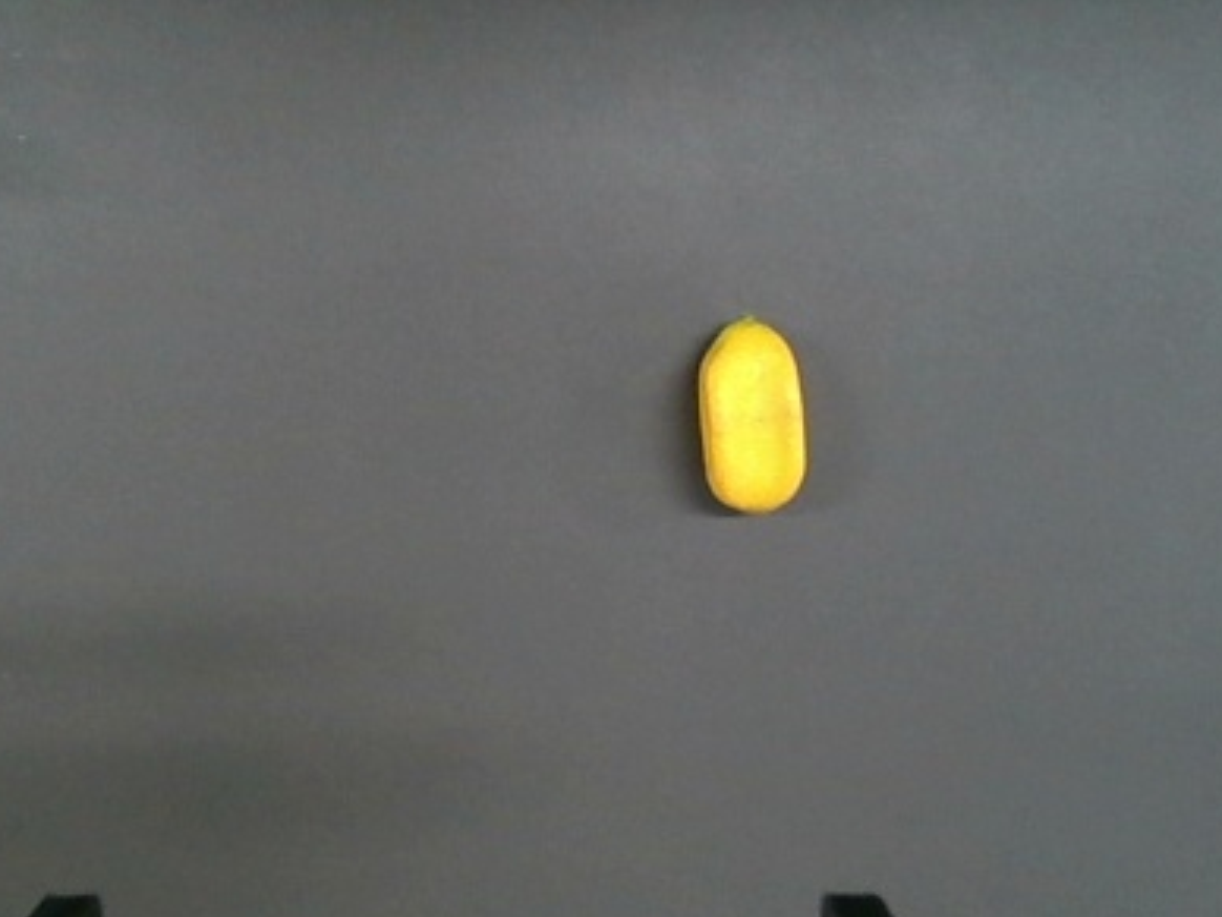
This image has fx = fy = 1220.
the yellow lemon longest visible dimension = 88 mm.
true width of the yellow lemon = 46 mm.
viewer distance to the yellow lemon = 527 mm.
